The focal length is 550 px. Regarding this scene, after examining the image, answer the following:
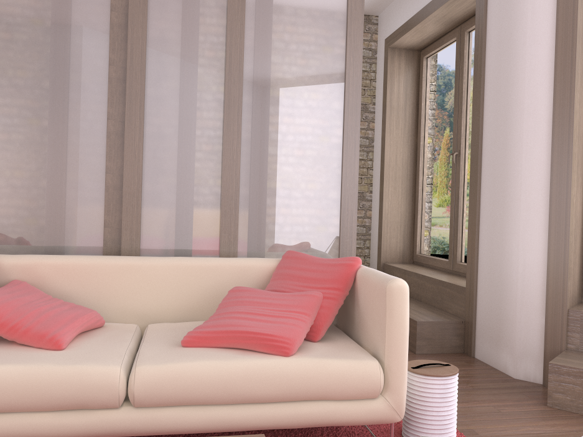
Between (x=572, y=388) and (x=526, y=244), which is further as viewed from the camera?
(x=526, y=244)

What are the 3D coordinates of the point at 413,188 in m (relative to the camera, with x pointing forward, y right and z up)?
(5.87, 1.30, 0.32)

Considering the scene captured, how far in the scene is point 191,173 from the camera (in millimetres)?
3134

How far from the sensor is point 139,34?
3.05 meters

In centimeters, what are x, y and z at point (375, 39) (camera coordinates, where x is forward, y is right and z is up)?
(621, 95, 203)

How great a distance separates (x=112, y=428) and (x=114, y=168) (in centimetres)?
153

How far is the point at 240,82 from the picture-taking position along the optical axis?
10.2ft

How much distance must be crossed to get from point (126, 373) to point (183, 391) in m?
0.23

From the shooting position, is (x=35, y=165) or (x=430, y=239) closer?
(x=35, y=165)

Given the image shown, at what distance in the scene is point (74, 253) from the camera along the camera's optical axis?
3.07m

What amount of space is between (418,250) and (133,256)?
3.63 m

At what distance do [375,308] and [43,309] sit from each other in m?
1.42

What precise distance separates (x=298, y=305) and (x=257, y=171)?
0.99 metres

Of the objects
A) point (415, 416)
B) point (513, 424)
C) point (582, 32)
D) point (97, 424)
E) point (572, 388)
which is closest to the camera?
point (97, 424)

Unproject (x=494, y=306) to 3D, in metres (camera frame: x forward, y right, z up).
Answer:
(3.72, 1.37, -0.60)

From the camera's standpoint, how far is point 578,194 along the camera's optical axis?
3380mm

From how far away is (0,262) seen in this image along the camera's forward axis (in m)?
2.68

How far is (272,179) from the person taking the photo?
3.17 m

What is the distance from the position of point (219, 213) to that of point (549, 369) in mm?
2006

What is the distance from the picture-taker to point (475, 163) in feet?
13.0

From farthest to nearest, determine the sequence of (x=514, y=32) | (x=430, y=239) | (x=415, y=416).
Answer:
(x=430, y=239) → (x=514, y=32) → (x=415, y=416)

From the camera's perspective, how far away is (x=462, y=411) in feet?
9.37

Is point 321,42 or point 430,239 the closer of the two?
point 321,42
